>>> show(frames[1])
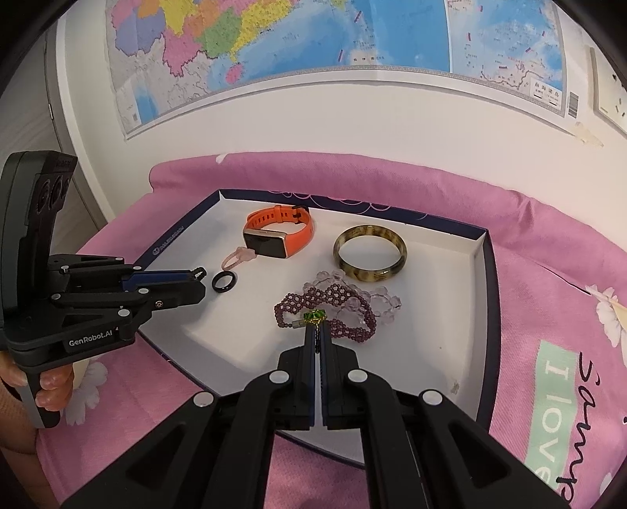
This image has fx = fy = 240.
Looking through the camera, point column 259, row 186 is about 337 millimetres away.
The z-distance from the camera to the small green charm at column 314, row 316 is 130 millimetres.
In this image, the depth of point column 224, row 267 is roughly 212 millimetres.
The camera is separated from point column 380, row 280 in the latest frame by 179 millimetres.
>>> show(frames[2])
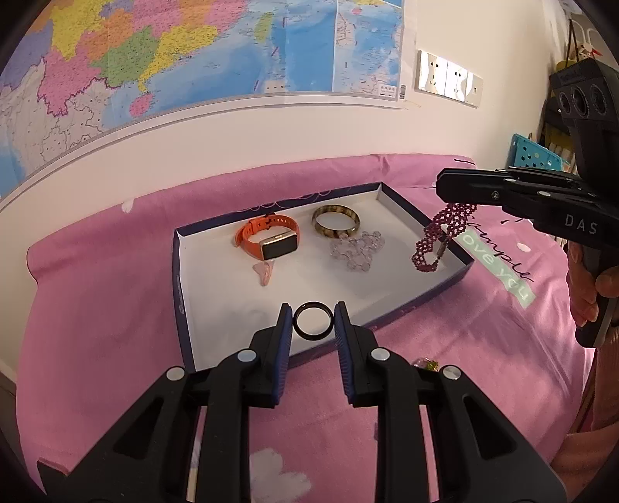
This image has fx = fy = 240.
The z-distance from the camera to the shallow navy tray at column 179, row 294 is 188 millimetres.
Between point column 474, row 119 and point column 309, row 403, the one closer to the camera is point column 309, row 403.
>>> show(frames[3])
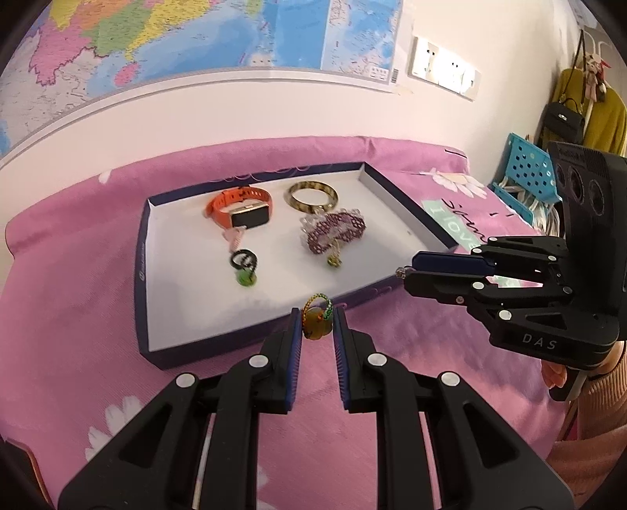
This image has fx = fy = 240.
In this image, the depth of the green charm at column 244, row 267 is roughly 199 millimetres.
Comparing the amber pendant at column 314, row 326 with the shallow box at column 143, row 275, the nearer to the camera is the amber pendant.
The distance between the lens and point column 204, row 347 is 135 millimetres.
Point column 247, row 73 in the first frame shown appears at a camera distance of 237 millimetres.
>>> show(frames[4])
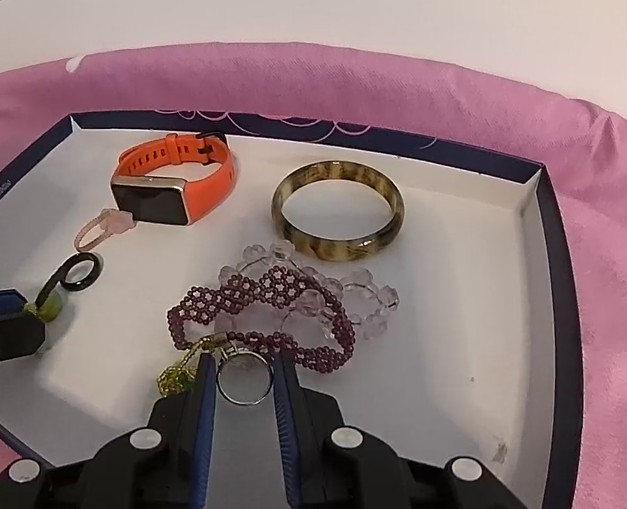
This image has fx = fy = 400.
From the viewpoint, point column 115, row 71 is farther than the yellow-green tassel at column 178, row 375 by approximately 160 millimetres.
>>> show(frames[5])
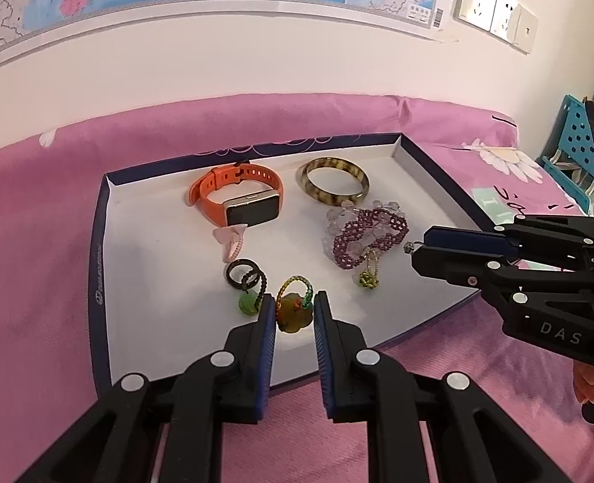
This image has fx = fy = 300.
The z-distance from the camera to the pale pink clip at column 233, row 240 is 203 millimetres.
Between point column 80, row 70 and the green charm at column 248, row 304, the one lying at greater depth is point column 80, row 70.
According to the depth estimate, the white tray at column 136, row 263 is 183 millimetres from the camera.
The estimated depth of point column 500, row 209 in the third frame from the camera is 380 millimetres.
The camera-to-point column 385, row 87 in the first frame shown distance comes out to 192 millimetres.
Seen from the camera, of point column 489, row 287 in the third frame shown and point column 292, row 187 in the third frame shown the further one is point column 292, row 187 in the third frame shown.
